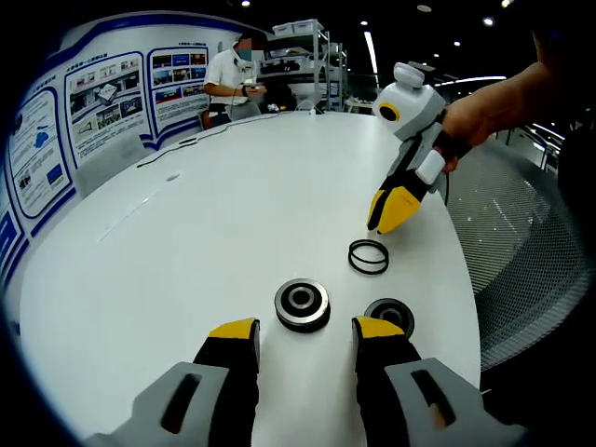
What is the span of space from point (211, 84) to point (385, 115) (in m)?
1.563

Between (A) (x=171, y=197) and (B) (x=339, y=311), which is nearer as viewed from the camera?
(B) (x=339, y=311)

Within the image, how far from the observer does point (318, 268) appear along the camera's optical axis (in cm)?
19.3

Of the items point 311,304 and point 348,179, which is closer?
point 311,304

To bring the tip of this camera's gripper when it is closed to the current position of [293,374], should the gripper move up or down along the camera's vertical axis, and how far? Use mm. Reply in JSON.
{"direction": "down", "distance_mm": 46}

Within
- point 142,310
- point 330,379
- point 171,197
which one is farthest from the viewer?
point 171,197

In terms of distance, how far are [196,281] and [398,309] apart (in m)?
0.189

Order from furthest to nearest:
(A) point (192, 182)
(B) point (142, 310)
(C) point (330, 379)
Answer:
1. (A) point (192, 182)
2. (B) point (142, 310)
3. (C) point (330, 379)

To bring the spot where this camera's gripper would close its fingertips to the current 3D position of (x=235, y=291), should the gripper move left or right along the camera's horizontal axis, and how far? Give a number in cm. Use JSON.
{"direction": "left", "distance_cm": 6.7}

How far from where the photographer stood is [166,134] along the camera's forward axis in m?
1.684

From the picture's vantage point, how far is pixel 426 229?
233mm

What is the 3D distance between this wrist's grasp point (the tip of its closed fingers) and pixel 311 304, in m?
0.024

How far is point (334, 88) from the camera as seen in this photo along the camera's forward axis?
268.6 centimetres

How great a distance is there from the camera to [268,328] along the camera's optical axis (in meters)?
0.144

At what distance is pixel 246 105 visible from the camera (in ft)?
4.772

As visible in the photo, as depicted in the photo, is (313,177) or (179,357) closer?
(179,357)

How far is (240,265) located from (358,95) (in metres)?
5.259

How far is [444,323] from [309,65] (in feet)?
8.819

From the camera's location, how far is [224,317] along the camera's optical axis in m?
0.150

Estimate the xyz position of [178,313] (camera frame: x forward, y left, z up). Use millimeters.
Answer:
(148, 118, -80)

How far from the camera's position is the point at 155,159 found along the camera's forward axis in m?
0.622

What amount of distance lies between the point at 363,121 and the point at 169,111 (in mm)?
2103

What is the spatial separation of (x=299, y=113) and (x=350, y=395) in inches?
63.94

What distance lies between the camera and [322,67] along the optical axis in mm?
2188

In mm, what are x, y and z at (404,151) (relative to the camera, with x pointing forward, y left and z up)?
(211, -128, 97)

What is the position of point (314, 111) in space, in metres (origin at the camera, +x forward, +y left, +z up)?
(1.190, -0.079, 0.809)

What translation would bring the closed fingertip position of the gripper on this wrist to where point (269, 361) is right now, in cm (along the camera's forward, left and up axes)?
(0.6, 2.8, -4.0)
